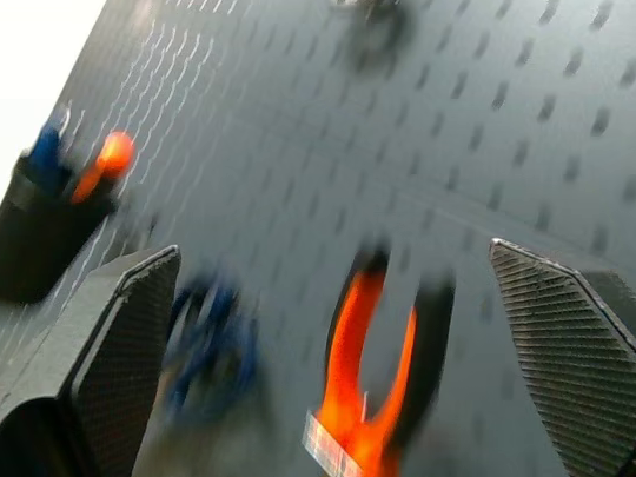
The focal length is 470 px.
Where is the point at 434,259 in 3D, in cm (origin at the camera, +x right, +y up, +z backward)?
(6.1, -1.1, -25.0)

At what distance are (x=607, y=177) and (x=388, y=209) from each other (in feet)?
0.353

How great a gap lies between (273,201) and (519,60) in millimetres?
172

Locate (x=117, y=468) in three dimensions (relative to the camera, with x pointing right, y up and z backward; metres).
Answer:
(-0.031, -0.035, -0.070)

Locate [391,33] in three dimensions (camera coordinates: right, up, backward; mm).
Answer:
(48, 134, -302)

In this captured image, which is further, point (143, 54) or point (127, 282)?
point (143, 54)

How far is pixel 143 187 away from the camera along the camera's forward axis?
1.401ft

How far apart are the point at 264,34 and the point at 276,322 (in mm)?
236

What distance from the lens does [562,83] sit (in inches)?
9.20

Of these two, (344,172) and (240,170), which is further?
(240,170)

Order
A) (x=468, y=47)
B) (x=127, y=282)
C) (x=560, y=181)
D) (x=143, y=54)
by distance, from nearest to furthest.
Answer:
(x=127, y=282), (x=560, y=181), (x=468, y=47), (x=143, y=54)

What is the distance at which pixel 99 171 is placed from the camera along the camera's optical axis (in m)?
0.322

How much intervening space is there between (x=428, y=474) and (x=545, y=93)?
19.5 centimetres

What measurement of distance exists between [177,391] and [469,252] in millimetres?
189

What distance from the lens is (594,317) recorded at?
2.89 inches

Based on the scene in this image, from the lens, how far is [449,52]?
0.274 meters

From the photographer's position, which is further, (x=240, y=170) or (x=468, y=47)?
(x=240, y=170)

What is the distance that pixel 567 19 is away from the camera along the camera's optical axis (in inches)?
9.41

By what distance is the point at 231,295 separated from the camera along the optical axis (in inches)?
11.43

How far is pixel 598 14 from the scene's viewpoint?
9.08 inches

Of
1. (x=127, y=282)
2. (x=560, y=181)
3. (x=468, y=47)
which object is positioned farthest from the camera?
(x=468, y=47)

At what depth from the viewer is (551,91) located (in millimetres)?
236

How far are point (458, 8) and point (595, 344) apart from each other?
0.259 meters
